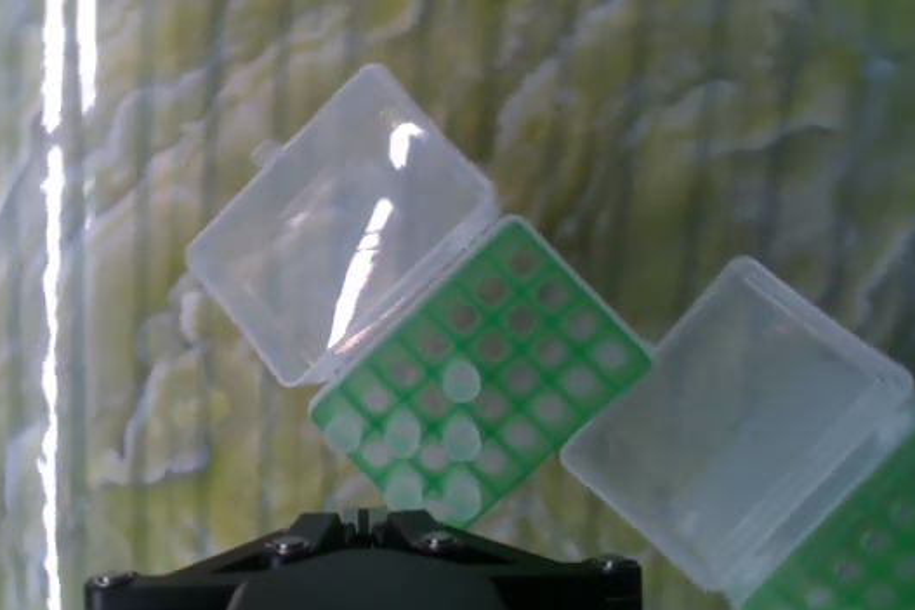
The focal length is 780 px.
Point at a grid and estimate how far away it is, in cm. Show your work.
Location: (509, 357)
Opposite edges: (377, 486), (584, 287)
Size in pixels = sqrt((584 - 377)^2 + (486 - 287)^2) = 287 px
Physical size ≈ 11.9 cm
Distance = focal length * physical size / size in pixels = 780 * 11.9 / 287 = 32.3 cm
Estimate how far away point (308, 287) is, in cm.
46.4
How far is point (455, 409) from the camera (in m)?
0.325
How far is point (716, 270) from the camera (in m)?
0.443
